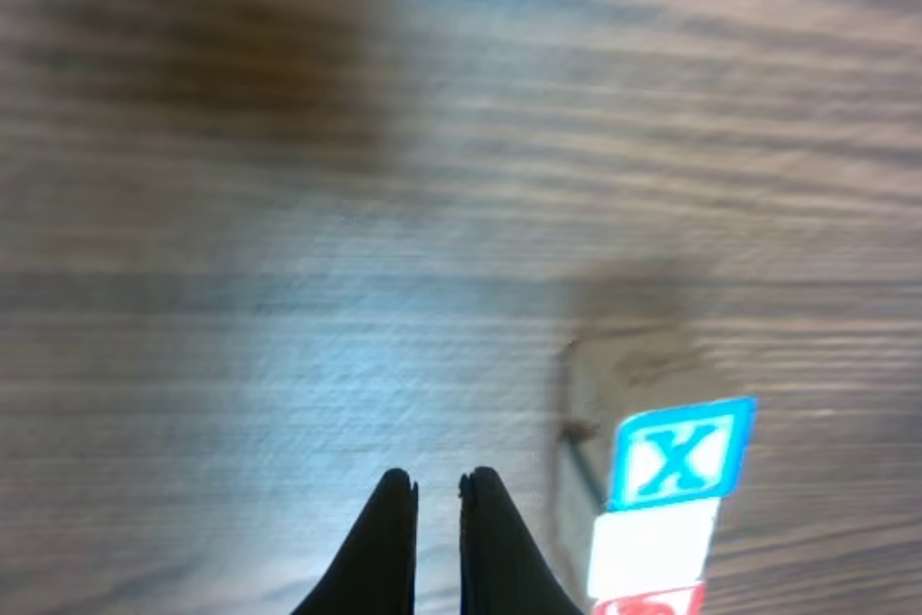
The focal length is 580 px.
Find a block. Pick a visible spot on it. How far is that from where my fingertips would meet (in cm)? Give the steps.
Where the fingertips would meet: at (426, 500), depth ≈ 9.5 cm
Block: at (649, 542), depth ≈ 13.8 cm
Forward = object depth - fingertip depth = 13.8 - 9.5 = 4.3 cm
Right of the fingertips ≈ 5.3 cm
Down from the fingertips ≈ 2.5 cm
Distance = sqrt(forward^2 + right^2 + down^2) = sqrt(4.3^2 + 5.3^2 + 2.5^2) = 7.3 cm
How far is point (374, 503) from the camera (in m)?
0.080
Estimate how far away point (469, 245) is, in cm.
13.1
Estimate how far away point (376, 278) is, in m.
0.131
